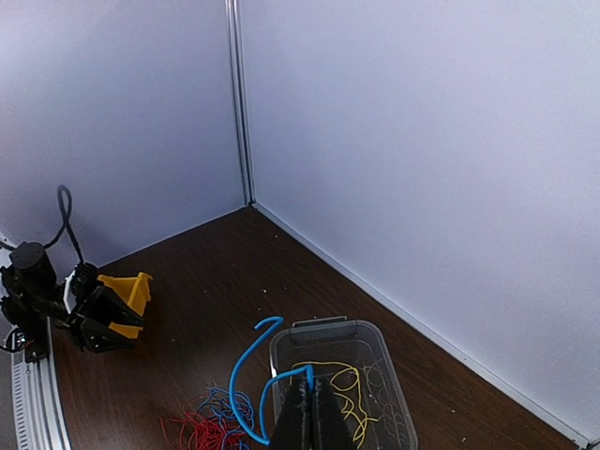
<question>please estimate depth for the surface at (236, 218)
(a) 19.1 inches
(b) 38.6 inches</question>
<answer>b</answer>
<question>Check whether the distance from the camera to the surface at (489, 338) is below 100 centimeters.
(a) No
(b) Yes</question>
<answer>b</answer>
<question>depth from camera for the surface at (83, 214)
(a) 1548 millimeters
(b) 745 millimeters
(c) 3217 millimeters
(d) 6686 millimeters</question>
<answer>b</answer>
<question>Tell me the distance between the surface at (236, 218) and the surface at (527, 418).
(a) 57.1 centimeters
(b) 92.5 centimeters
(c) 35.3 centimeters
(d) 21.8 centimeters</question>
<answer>b</answer>
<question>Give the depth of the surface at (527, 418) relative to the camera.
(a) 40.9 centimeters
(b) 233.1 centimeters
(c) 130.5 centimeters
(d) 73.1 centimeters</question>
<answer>a</answer>
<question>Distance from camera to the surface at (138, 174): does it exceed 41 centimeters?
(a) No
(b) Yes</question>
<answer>b</answer>
